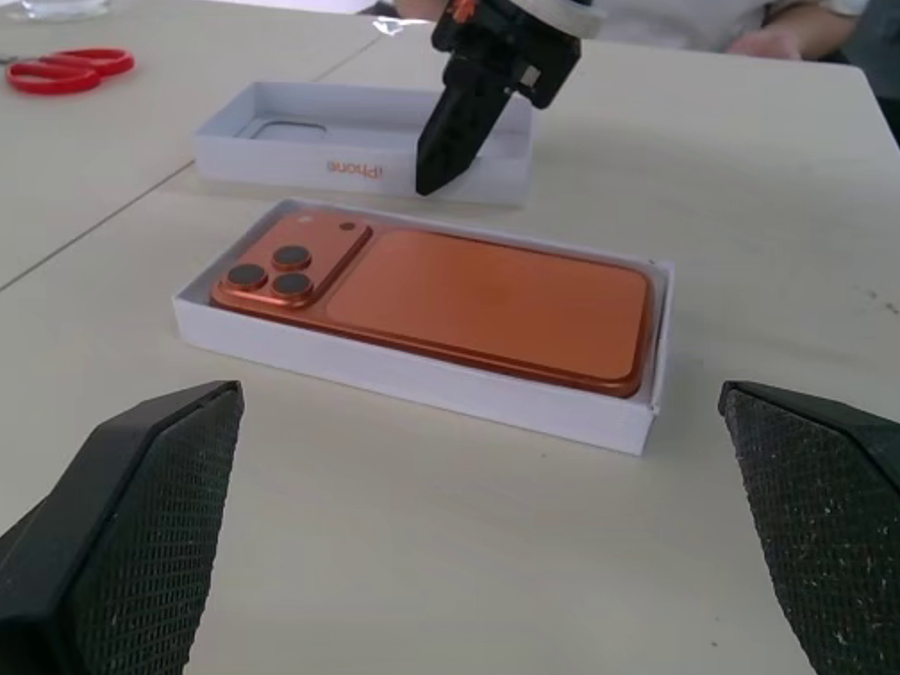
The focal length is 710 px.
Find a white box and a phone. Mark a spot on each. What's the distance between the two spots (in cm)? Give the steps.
White box: pixel (574, 415), depth ~ 22.4 cm
Phone: pixel (515, 311), depth ~ 25.2 cm
Gap in the image plane ~ 3.7 cm
Depth gap = 25.2 - 22.4 = 2.8 cm
Straight-line distance = sqrt(gap in the image plane**2 + depth gap**2) = sqrt(3.7**2 + 2.8**2) = 4.6 cm
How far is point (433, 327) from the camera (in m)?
0.24
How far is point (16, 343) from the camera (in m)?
0.27
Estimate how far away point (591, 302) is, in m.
0.26
